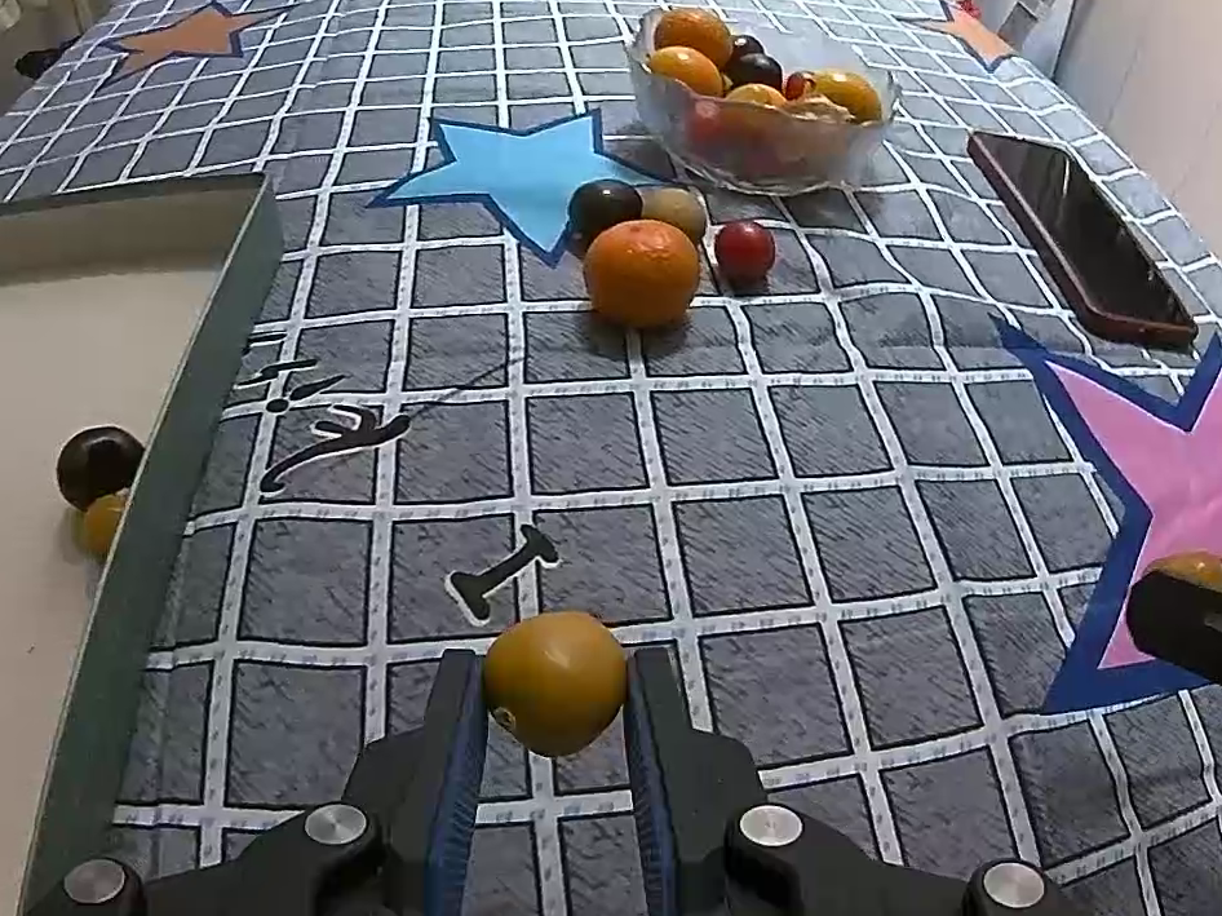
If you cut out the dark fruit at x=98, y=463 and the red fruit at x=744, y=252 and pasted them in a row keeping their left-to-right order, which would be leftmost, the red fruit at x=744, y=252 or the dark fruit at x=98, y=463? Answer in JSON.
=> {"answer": "the dark fruit"}
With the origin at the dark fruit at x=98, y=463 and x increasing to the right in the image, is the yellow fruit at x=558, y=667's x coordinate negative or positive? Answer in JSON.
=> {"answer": "positive"}
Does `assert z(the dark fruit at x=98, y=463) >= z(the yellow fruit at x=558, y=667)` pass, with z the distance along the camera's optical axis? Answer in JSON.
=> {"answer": "yes"}
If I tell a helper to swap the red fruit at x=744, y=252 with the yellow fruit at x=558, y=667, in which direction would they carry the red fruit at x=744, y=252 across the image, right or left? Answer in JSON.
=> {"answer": "left"}
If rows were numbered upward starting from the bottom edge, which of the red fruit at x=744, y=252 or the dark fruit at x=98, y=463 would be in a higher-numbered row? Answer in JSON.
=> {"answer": "the red fruit"}
